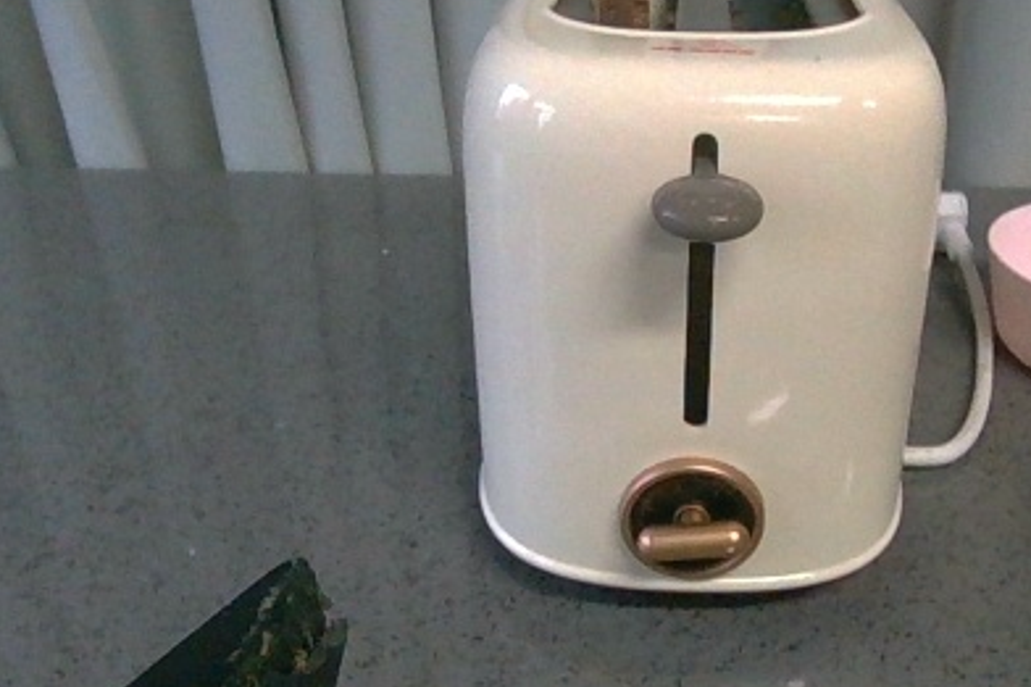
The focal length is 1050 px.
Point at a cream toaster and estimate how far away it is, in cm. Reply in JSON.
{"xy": [700, 193], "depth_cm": 21.5}
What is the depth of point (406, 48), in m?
0.581
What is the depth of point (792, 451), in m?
0.270
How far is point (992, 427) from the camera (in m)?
0.393
